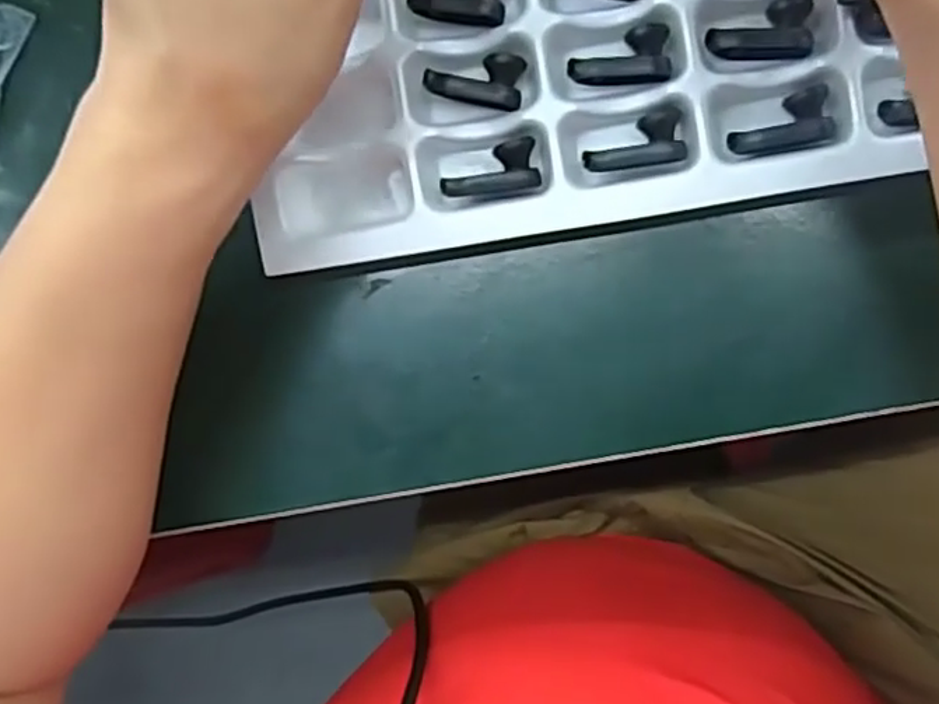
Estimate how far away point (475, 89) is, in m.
0.300
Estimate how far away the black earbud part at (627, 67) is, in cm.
29.9
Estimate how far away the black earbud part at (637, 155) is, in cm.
29.8
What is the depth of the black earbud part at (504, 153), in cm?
30.5
